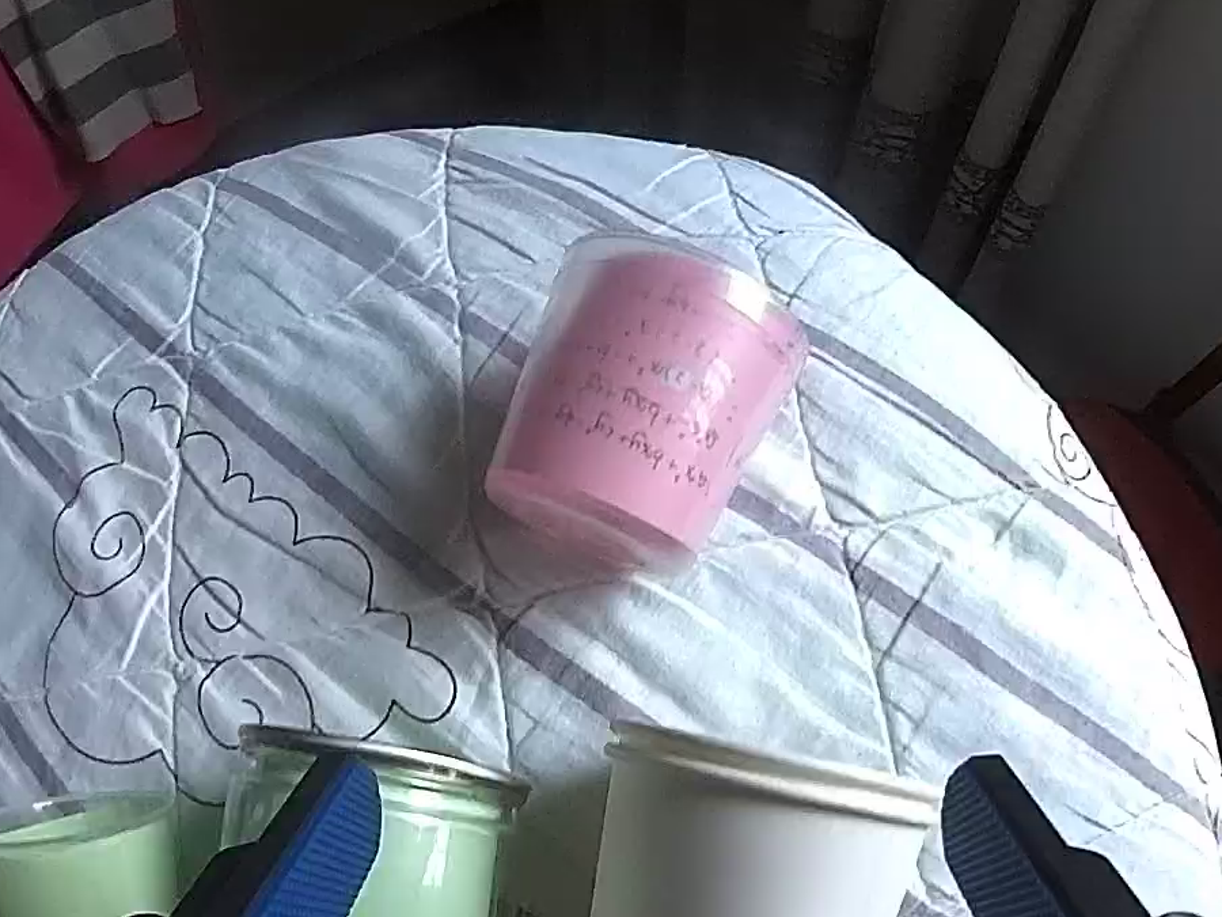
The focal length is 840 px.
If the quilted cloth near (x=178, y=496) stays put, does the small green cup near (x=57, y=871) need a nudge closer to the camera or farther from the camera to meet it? farther
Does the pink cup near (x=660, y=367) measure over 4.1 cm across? Yes
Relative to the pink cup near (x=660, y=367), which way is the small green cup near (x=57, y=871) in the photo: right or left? left
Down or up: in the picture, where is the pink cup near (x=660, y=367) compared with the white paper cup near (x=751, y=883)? up
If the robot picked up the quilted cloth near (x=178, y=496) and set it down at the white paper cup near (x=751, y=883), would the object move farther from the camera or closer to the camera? closer
